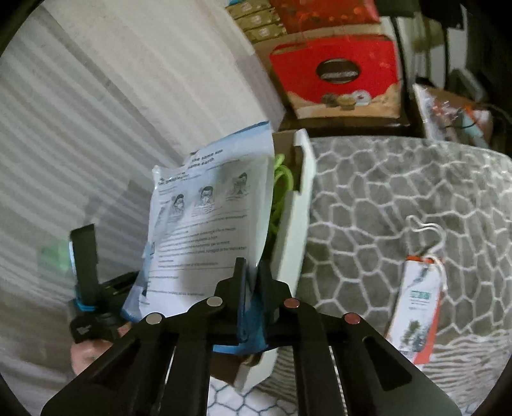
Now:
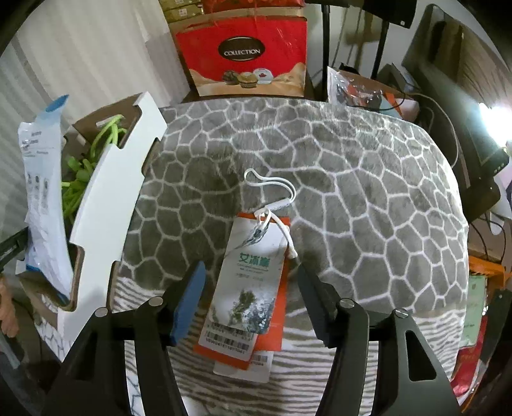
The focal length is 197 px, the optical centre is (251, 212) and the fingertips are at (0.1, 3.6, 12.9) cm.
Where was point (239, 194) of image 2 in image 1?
[406, 239]
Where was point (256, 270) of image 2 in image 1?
[421, 302]
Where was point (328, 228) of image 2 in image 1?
[463, 264]
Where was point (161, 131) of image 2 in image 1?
[314, 169]
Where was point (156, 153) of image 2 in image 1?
[314, 194]
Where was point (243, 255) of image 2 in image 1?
[413, 292]
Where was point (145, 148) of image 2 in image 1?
[309, 191]
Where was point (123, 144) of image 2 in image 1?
[298, 190]
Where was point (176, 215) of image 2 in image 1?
[353, 259]
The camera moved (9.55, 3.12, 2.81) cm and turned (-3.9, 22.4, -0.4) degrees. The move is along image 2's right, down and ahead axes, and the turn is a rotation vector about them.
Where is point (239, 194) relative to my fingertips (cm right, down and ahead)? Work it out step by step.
Same point in image 1: (406, 239)
Lens distortion: too large to triangulate
Depth by eye ≈ 17.1 cm
Right of the camera = (x - centre x) · depth / focal length = (239 - 251) · 17.1 / 197 = -1.0 cm
Down from the camera = (y - centre y) · depth / focal length = (194 - 212) · 17.1 / 197 = -1.6 cm
Offset = (right, down, depth) - fingertips = (-1.0, -1.6, 17.1) - (0.1, 3.6, 12.9) = (-1.1, -5.2, 4.2) cm
Between the fingers? no
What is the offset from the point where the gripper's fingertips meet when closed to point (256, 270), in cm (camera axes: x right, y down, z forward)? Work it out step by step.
Same point in image 1: (421, 302)
Lens distortion: too large to triangulate
Depth by eye ≈ 14.4 cm
Right of the camera = (x - centre x) · depth / focal length = (256 - 251) · 14.4 / 197 = 0.4 cm
Down from the camera = (y - centre y) · depth / focal length = (270 - 212) · 14.4 / 197 = 4.2 cm
Offset = (right, down, depth) - fingertips = (0.4, 4.2, 14.4) - (0.1, 3.6, 12.9) = (0.3, 0.6, 1.5) cm
Between the fingers? maybe
